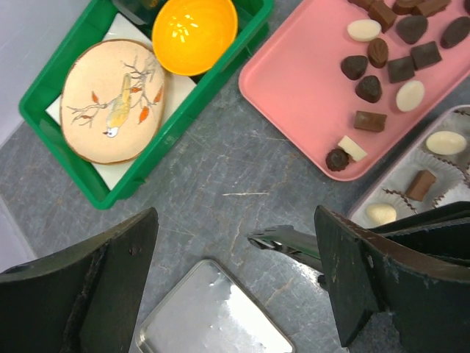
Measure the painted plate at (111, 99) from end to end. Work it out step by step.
Actual span: about 19.3 cm
Edges: (108, 163), (117, 39)
Span in pixels = sqrt((117 - 108)^2 + (163 - 39)^2) = 124 px
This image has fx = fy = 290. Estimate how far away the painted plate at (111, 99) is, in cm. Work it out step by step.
Depth = focal length * actual span / span in pixels = 290 * 19.3 / 124 = 45.1 cm
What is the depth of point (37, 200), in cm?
52.5
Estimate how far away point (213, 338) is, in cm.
41.2
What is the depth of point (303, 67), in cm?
39.5
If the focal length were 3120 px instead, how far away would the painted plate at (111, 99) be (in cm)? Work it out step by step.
Depth = focal length * actual span / span in pixels = 3120 * 19.3 / 124 = 485.6 cm
